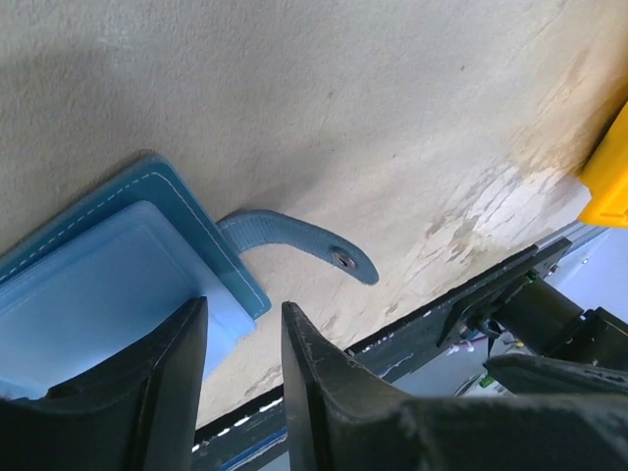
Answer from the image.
**Question:** Is the orange bin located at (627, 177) on the left or right of the gripper as seen in the photo? Reply in plain English.
**Answer:** Right, judging by the image.

**Question:** how much further does the gripper need to advance to be level with the orange bin
Answer in inches. Reply in plain English.
**Answer:** About 5.7 in, forward only.

